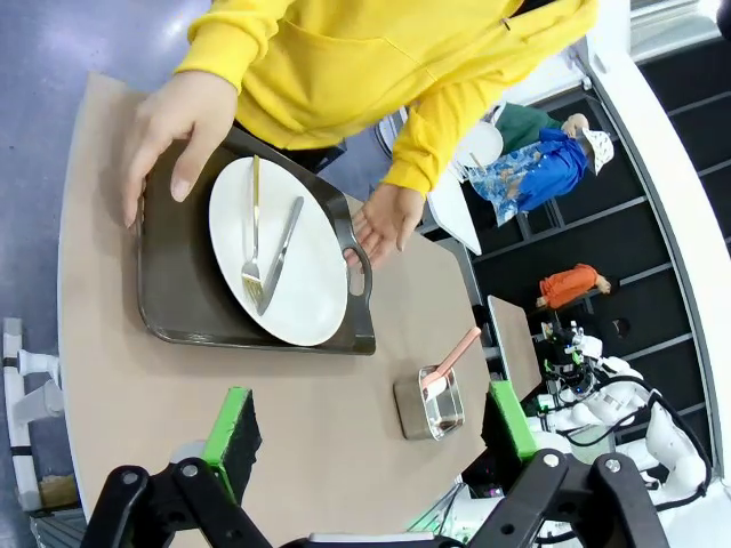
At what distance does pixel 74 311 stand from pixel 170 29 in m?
2.103

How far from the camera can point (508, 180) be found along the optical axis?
2.007 metres

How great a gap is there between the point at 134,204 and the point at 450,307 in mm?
894

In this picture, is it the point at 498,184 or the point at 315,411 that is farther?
the point at 498,184

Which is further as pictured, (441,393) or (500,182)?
(500,182)

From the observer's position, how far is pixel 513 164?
6.508ft

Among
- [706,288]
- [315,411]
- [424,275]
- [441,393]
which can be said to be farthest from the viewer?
[706,288]

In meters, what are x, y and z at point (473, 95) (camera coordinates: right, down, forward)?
(0.186, -0.314, 0.642)

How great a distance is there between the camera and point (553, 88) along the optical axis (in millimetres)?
3706

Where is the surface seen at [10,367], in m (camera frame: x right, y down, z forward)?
(-0.880, 0.217, 0.746)

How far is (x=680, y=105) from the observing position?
319.8 cm

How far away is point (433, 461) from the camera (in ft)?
2.369

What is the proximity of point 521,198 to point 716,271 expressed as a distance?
281.9 cm

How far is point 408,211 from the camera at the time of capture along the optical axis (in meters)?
0.651

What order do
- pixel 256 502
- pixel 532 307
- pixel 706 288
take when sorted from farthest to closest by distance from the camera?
pixel 532 307 → pixel 706 288 → pixel 256 502

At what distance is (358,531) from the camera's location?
1.564 feet

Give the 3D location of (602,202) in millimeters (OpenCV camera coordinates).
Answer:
(2507, -813, 3819)

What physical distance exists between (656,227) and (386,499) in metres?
4.244

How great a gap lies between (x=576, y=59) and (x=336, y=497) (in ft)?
15.304

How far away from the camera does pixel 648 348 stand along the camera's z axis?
135.88 inches

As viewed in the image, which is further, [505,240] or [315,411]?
[505,240]

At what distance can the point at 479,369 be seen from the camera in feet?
3.772

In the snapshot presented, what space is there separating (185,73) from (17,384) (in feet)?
3.086
